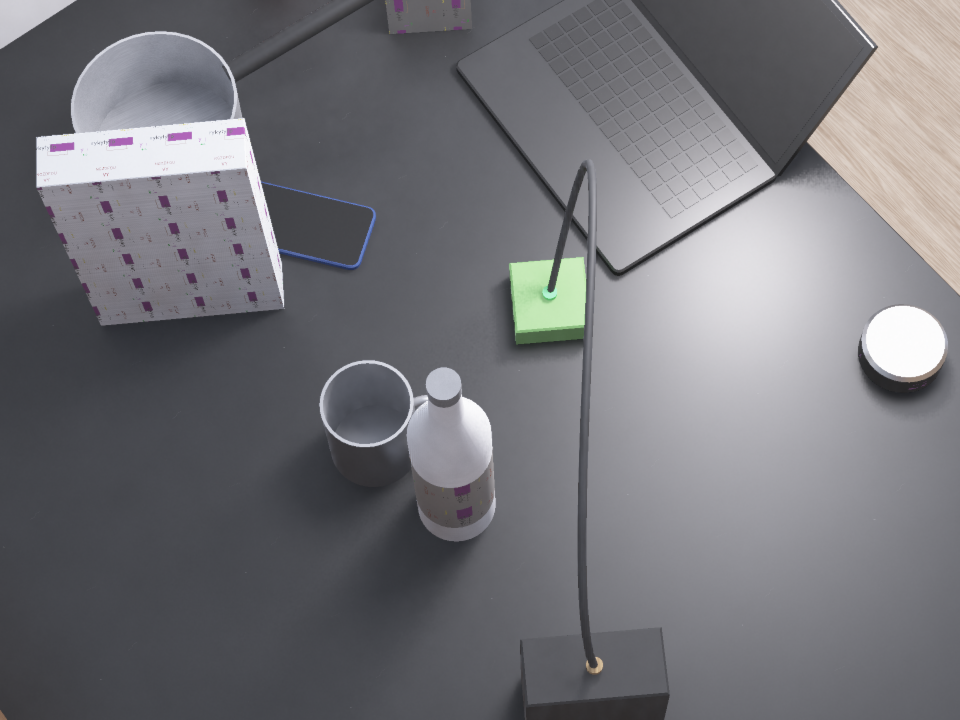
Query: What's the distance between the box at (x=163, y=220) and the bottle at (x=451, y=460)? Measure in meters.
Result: 0.36 m.
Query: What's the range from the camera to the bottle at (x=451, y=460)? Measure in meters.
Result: 1.80 m.
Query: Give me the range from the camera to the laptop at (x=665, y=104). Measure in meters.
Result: 2.16 m.
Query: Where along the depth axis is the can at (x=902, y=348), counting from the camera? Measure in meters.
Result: 2.02 m.
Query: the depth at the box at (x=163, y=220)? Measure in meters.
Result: 1.90 m.
